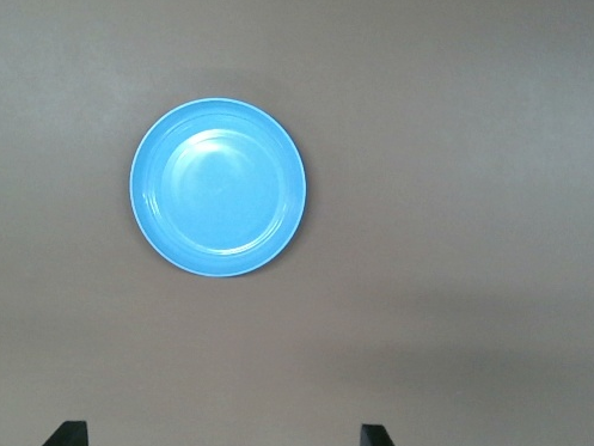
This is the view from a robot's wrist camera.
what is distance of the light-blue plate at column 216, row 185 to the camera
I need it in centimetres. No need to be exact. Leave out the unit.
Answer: 54
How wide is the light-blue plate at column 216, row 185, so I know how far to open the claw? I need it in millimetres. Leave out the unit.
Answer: 200
